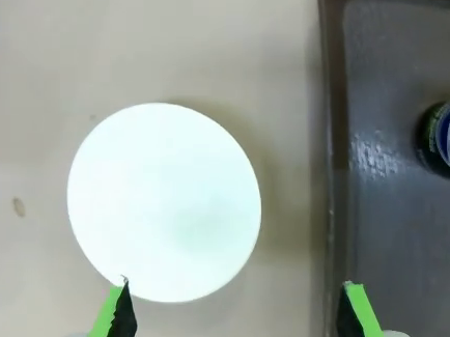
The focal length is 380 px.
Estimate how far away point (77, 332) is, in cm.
28.9
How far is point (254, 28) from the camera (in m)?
0.230
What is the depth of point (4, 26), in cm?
24.7
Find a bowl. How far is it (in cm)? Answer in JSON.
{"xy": [165, 202], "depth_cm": 20.7}
